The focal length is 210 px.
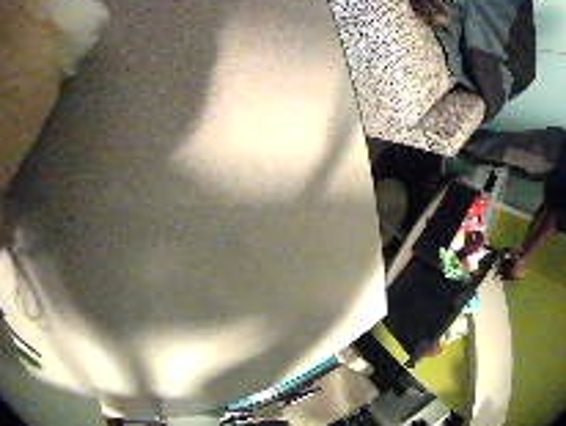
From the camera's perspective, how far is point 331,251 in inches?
4.80

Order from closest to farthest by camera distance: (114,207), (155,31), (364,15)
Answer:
(155,31), (114,207), (364,15)

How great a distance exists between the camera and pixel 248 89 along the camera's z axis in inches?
2.54

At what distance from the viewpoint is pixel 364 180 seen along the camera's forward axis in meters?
0.107

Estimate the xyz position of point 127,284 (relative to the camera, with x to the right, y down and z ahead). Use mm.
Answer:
(-71, 38, 83)

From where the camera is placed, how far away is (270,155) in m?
0.080

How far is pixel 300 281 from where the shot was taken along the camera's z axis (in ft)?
0.407

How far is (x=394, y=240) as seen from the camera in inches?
62.10

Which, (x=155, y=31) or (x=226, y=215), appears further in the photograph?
(x=226, y=215)

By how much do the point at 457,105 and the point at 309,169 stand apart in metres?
0.801

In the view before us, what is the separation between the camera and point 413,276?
2.602 ft

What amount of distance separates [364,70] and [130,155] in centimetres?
70.2

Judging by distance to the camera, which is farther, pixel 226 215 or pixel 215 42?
pixel 226 215

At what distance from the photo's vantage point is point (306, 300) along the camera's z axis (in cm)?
13.6

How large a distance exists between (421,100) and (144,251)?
0.758 metres

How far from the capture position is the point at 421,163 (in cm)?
140.8

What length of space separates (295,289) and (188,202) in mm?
82

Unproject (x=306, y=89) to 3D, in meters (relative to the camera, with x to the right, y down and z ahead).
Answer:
(0.009, -0.049, 0.072)

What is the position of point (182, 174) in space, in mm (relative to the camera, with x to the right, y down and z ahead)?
(-37, -13, 71)

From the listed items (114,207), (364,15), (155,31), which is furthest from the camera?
(364,15)

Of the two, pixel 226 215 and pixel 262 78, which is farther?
pixel 226 215

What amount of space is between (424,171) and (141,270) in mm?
1878

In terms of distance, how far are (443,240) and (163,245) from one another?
35.76 inches
